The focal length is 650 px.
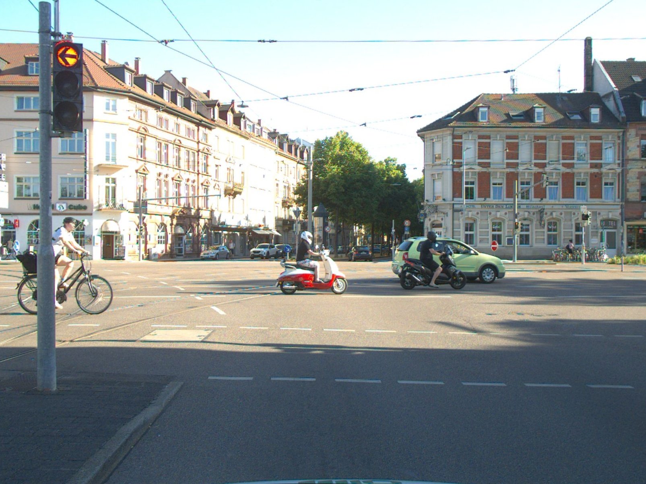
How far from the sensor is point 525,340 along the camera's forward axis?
1014 centimetres

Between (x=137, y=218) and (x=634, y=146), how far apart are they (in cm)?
4545

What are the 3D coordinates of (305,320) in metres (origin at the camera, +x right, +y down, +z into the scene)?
(-0.33, 1.36, 11.91)

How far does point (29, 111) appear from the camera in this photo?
56.9 meters

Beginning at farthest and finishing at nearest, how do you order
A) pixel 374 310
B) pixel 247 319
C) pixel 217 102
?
pixel 217 102 → pixel 374 310 → pixel 247 319

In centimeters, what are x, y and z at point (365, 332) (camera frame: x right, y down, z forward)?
(70, 140, 1060)

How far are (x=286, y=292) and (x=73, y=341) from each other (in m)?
8.95

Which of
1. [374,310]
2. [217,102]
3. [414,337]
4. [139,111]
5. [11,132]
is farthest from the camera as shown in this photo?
[217,102]

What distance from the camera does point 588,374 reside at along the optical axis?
24.9ft

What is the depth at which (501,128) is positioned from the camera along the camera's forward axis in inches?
2263

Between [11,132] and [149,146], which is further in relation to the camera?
[149,146]

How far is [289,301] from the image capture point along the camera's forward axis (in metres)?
15.2

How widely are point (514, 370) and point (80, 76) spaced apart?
5658 millimetres

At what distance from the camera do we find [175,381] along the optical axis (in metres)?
6.70

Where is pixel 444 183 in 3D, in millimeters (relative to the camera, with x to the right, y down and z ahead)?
(10861, -5024, 58499)

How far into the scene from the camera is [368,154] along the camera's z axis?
6999cm

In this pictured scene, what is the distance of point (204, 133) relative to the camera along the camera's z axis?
2933 inches

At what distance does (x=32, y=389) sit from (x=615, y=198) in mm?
60034

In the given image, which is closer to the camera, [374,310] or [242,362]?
[242,362]

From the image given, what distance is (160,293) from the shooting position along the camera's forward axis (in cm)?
1723

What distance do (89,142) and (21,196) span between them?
7600mm

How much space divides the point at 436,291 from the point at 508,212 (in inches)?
1648

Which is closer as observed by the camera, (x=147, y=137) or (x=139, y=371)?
(x=139, y=371)
